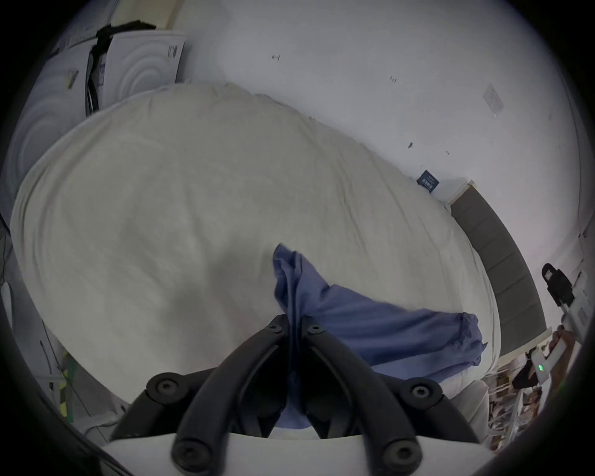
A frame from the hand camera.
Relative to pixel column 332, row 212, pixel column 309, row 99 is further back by four hundred ninety-two millimetres.
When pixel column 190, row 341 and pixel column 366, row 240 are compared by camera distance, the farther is pixel column 366, row 240.
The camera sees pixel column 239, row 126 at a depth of three hundred ninety-five millimetres.
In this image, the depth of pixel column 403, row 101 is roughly seven hundred four millimetres.
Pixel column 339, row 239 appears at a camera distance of two hundred ninety-two millimetres.
